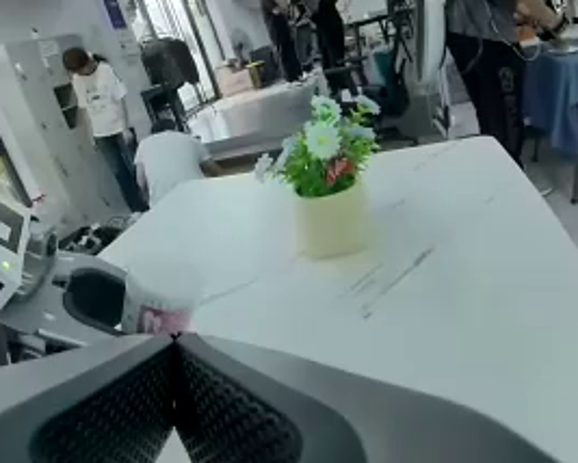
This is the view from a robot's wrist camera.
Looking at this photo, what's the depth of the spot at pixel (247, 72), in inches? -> ~210 in
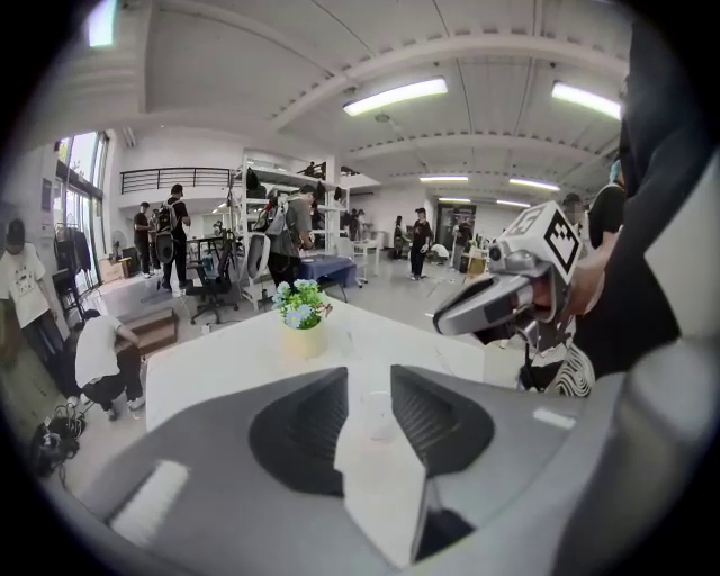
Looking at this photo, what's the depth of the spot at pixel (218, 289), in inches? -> ~70 in
